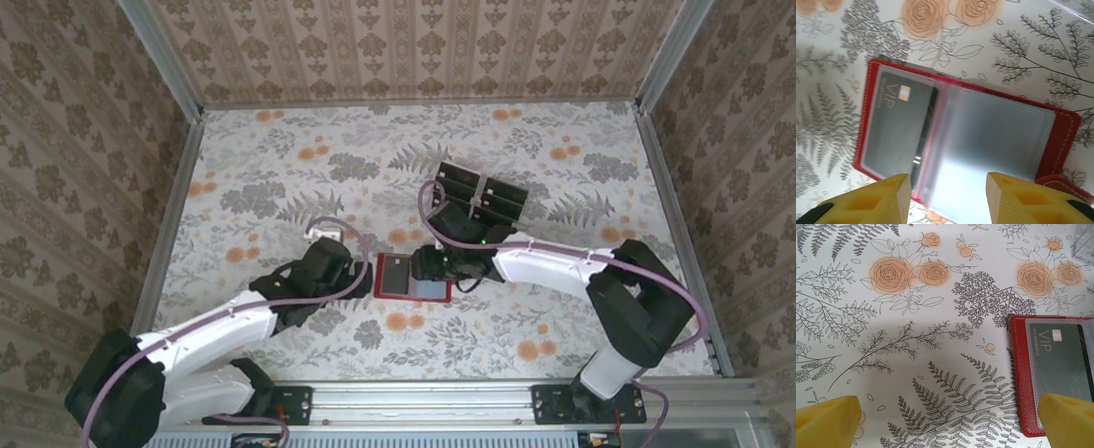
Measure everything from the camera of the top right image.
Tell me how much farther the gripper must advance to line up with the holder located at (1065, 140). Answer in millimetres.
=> That'd be 21 mm.
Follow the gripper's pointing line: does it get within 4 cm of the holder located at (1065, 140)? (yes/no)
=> no
